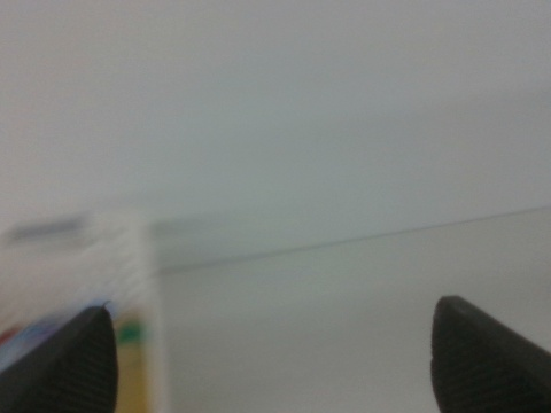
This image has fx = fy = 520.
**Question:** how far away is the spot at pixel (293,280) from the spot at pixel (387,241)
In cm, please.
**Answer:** 13.6 cm

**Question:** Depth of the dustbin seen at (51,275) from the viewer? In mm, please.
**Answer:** 503 mm

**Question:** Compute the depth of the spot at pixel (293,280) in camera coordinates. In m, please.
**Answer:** 0.610 m

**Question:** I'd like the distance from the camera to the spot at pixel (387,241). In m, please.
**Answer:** 0.657 m

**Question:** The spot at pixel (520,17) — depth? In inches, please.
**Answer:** 22.0 in

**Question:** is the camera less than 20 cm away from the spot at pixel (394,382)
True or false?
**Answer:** false

